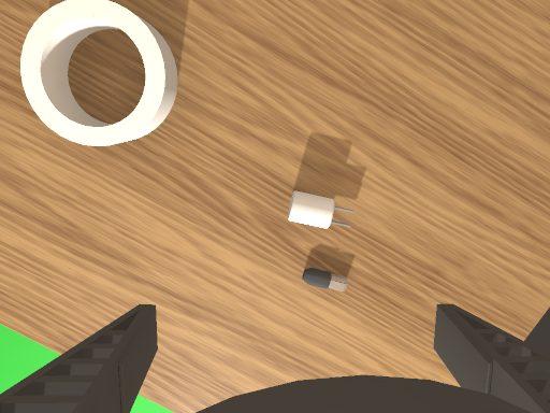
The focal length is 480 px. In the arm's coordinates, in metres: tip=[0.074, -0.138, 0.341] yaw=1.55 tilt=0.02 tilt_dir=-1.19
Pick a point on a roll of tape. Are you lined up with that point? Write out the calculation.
Roll of tape: at (54, 61)
Where the gripper would land: (280, 181)
Error right in the picture ~ -0.175 m
Error up in the picture ~ 0.094 m
Picture right, in the arm's axes = (cos(yaw), sin(yaw)) = (cos(1.55), sin(1.55)) = (0.021, 1.000)
Picture up, in the arm's axes = (-sin(yaw), cos(yaw)) = (-1.000, 0.021)
Move = error right * picture right + error up * picture up = -0.175 * (0.021, 1.000) + 0.094 * (-1.000, 0.021) = (-0.098, -0.173) m
Goal = tip + move = (0.074, -0.138) + (-0.098, -0.173) = (-0.024, -0.311) m
Distance to move = sqrt((-0.098)**2 + (-0.173)**2) = 0.199 m
Lined up (within 0.02 m)? 0.199 >= 0.02, so no
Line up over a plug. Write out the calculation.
Plug: at (314, 210)
Where the gripper would land: (280, 181)
Error right in the picture ~ 0.027 m
Error up in the picture ~ -0.019 m
Picture right, in the arm's axes = (cos(yaw), sin(yaw)) = (cos(1.55), sin(1.55)) = (0.021, 1.000)
Picture up, in the arm's axes = (-sin(yaw), cos(yaw)) = (-1.000, 0.021)
Move = error right * picture right + error up * picture up = 0.027 * (0.021, 1.000) + (-0.019) * (-1.000, 0.021) = (0.020, 0.027) m
Goal = tip + move = (0.074, -0.138) + (0.020, 0.027) = (0.094, -0.111) m
Distance to move = sqrt(0.020**2 + 0.027**2) = 0.034 m
Lined up before the move (within 0.02 m)? 0.034 >= 0.02, so no
